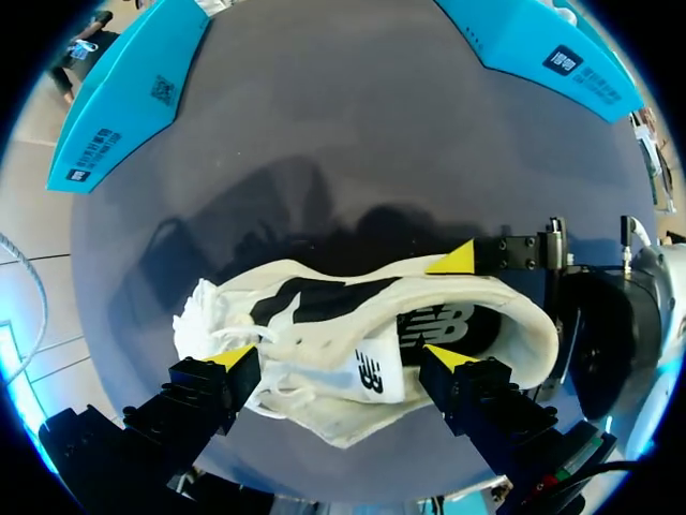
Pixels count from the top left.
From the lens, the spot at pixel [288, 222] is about 20 centimeters away.
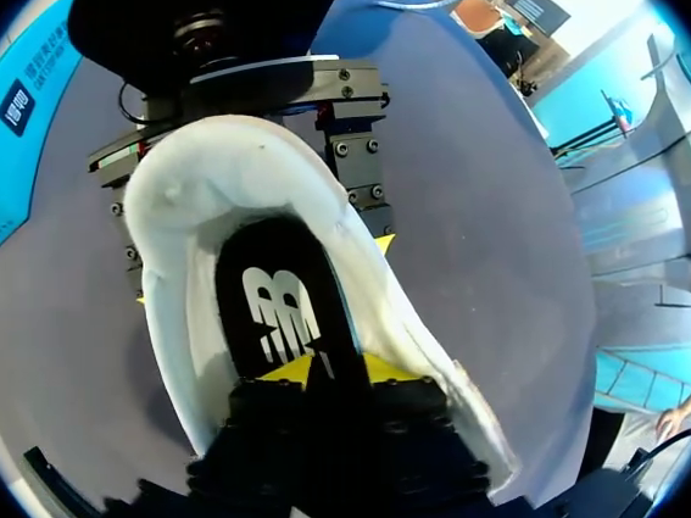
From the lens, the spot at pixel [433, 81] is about 22 centimeters away.
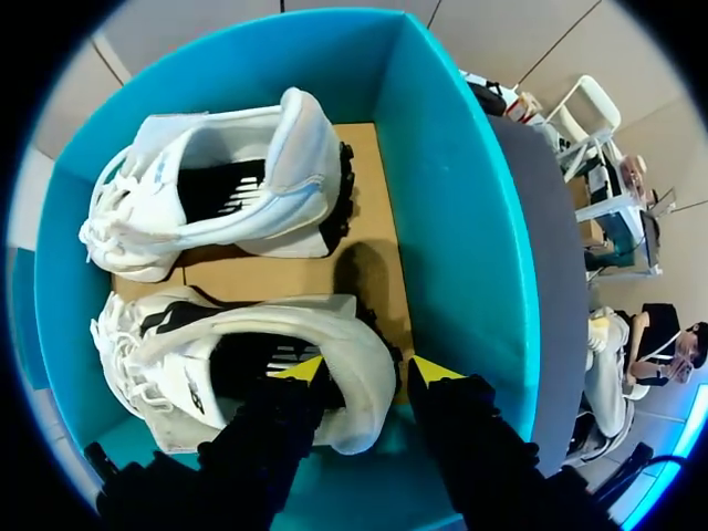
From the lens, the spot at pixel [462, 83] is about 7 centimeters away.
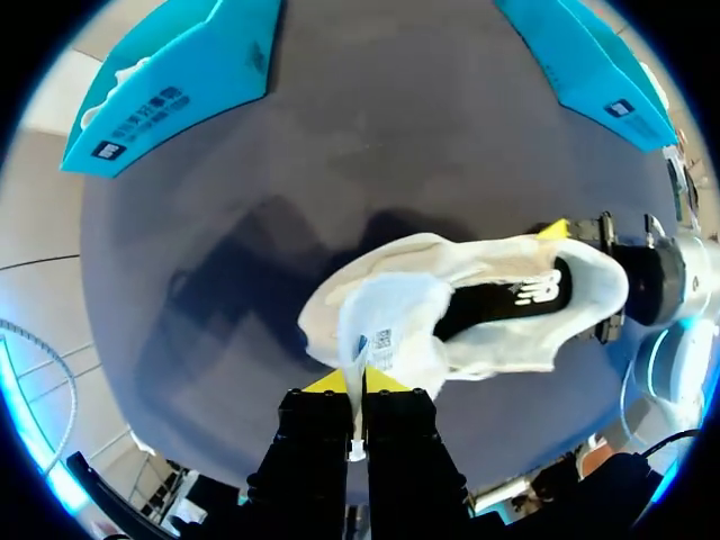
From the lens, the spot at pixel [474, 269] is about 16 centimeters away.
